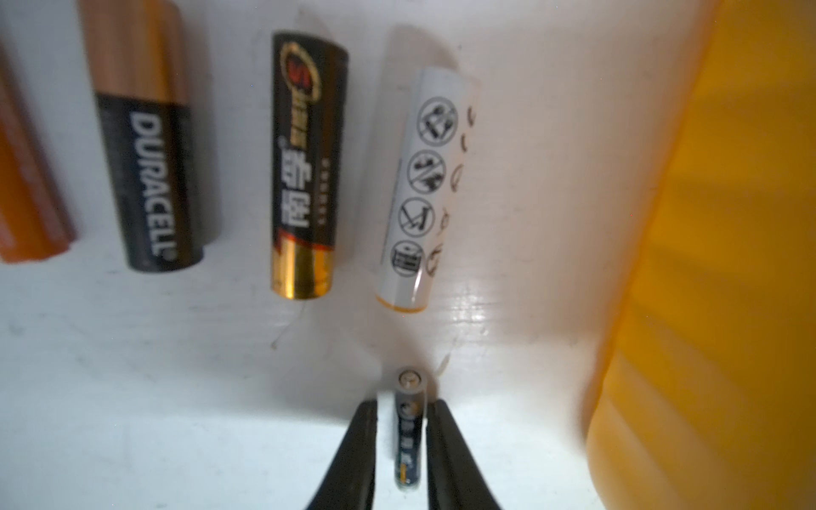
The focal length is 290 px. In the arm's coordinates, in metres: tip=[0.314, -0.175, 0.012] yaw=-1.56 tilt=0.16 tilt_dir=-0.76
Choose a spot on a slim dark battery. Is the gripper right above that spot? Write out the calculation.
Slim dark battery: at (409, 442)
Spot straight below the gripper: (404, 412)
Error right in the picture ≈ 0.001 m
Error up in the picture ≈ -0.002 m
Picture right, in the arm's axes = (cos(yaw), sin(yaw)) = (cos(-1.56), sin(-1.56)) = (0.011, -1.000)
Picture up, in the arm's axes = (-sin(yaw), cos(yaw)) = (1.000, 0.011)
Move = error right · picture right + error up · picture up = 0.001 · (0.011, -1.000) + (-0.002) · (1.000, 0.011) = (-0.002, -0.001) m
Target = tip + move = (0.314, -0.175) + (-0.002, -0.001) = (0.312, -0.176) m
Distance to move = √((-0.002)² + (-0.001)²) = 0.002 m
Lined up (within 0.02 m)? 0.002 < 0.02, so yes
